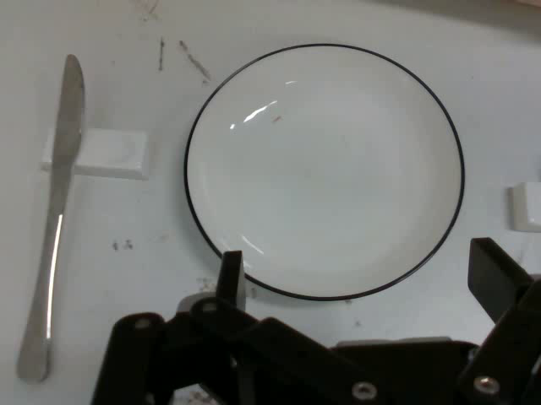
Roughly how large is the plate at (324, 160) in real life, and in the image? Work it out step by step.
Real size ≈ 18.8 cm
Edge pixels: (184, 172), (463, 172)
Apparent size = 463 − 184 = 279 px
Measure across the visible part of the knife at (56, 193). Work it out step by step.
Real size ≈ 23.3 cm
Edge pixels: (30, 381), (76, 58)
Apparent size = √((76 − 30)² + (381 − 58)²) = 326 px
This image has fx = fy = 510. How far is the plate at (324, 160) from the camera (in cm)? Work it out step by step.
Depth = focal length × real size / apparent size = 510 × 18.8 / 279 = 34.4 cm
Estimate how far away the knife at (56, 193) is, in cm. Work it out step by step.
Depth = focal length × real size / apparent size = 510 × 23.3 / 326 = 36.5 cm
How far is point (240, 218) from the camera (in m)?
0.35
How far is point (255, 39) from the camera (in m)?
0.41
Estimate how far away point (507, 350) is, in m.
0.10
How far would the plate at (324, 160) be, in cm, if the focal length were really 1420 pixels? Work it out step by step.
Depth = focal length × real size / apparent size = 1420 × 18.8 / 279 = 95.7 cm
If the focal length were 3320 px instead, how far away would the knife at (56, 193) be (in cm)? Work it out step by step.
Depth = focal length × real size / apparent size = 3320 × 23.3 / 326 = 237.3 cm
